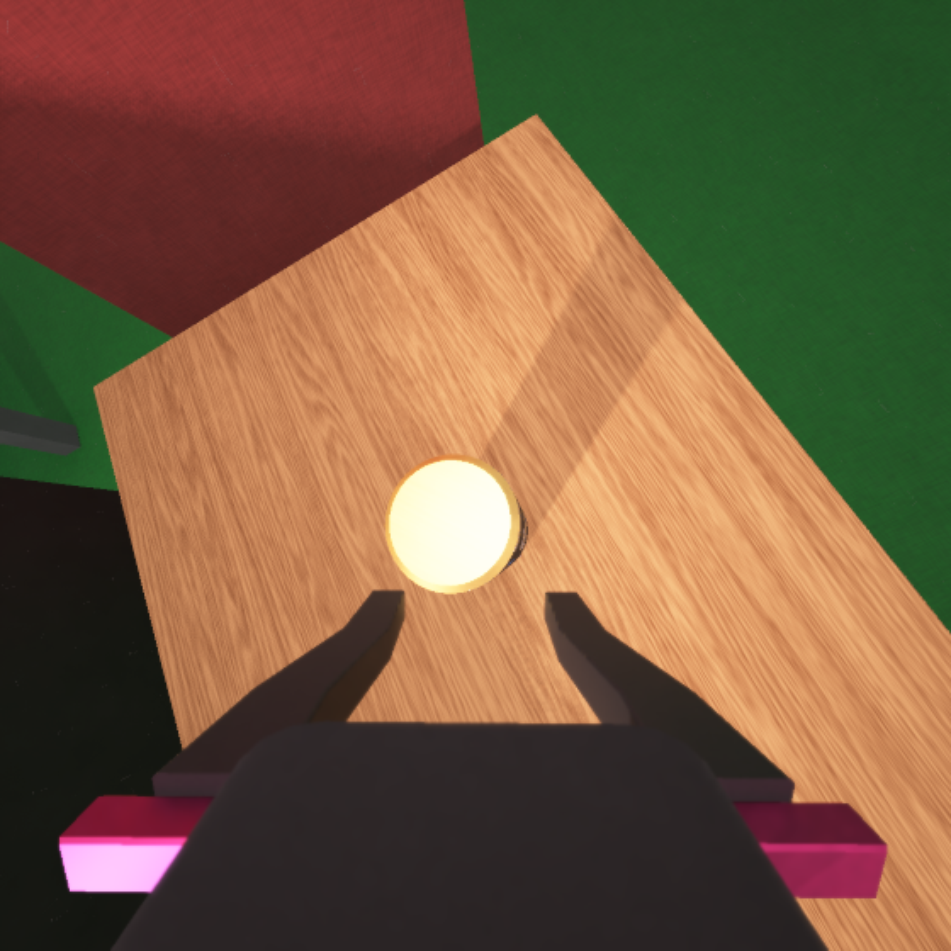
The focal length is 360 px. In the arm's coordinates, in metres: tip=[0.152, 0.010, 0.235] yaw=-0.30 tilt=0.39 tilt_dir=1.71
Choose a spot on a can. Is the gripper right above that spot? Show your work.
Can: at (454, 523)
Going straight down, the gripper lands at: (513, 567)
Error right in the image: about -0.018 m
Error up in the image: about 0.028 m
Image right, in the arm's axes = (cos(yaw), sin(yaw)) = (cos(-0.30), sin(-0.30)) = (0.955, -0.296)
Image up, in the arm's axes = (-sin(yaw), cos(yaw)) = (0.296, 0.955)
Move = error right * image right + error up * image up = -0.018 * (0.955, -0.296) + 0.028 * (0.296, 0.955) = (-0.009, 0.032) m
New position = tip + move = (0.152, 0.010) + (-0.009, 0.032) = (0.143, 0.042) m
Length of the move = sqrt((-0.009)^2 + 0.032^2) = 0.033 m
Lined up (within 0.02 m)? 0.033 >= 0.02, so no
